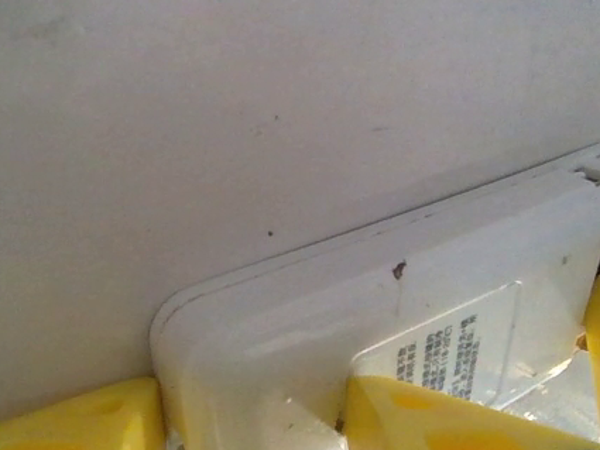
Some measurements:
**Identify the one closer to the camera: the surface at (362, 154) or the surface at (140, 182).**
It looks like the surface at (140, 182) is nearer.

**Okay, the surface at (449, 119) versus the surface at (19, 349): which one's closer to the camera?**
It's the surface at (19, 349).

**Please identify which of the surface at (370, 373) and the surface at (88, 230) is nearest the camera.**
The surface at (88, 230) is in front.

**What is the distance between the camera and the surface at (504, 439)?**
Looks like 73 millimetres.

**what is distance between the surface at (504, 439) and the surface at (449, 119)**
56 millimetres or so.

